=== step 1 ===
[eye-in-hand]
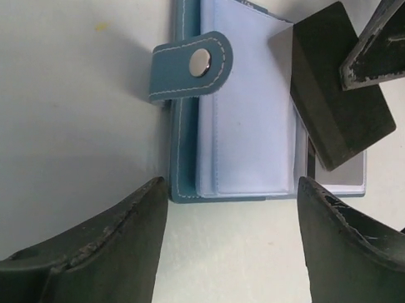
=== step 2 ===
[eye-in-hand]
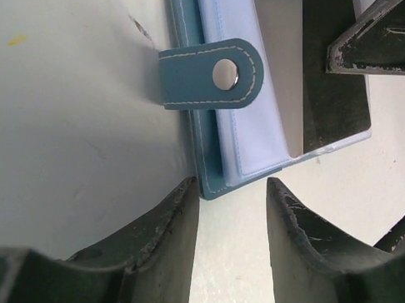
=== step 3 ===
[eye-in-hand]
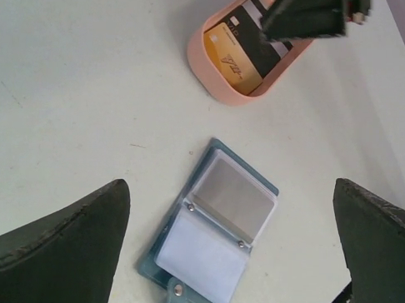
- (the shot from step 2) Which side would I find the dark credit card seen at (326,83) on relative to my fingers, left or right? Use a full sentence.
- Aligning the TCP with the dark credit card seen at (326,83) requires a shift to the right.
